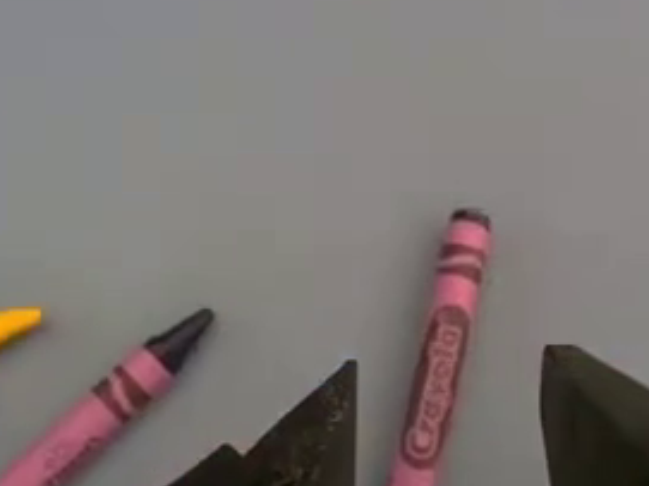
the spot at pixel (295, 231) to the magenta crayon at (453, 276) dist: 3 cm
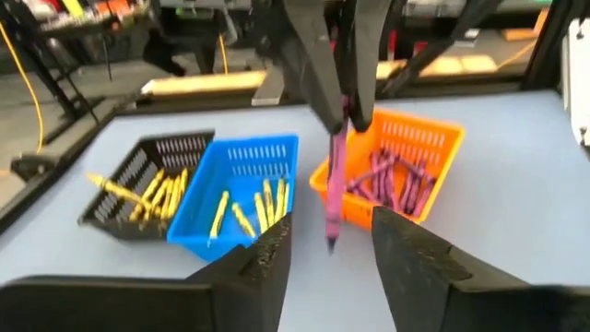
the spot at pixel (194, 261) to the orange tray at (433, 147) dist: 30 cm
